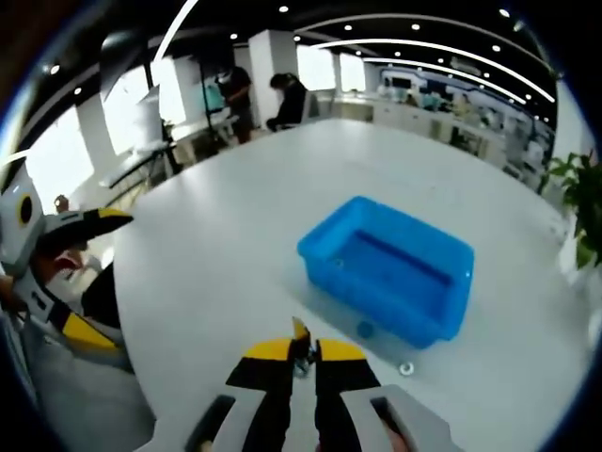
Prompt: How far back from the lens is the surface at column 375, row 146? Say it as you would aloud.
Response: Fifty-six centimetres

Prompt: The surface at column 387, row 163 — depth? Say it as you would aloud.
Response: Forty-five centimetres

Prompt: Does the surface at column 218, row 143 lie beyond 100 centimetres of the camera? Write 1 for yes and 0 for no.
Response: 1

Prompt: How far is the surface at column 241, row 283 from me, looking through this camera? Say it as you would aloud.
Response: Twenty-three centimetres

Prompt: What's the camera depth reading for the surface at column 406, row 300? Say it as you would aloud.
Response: Nineteen centimetres

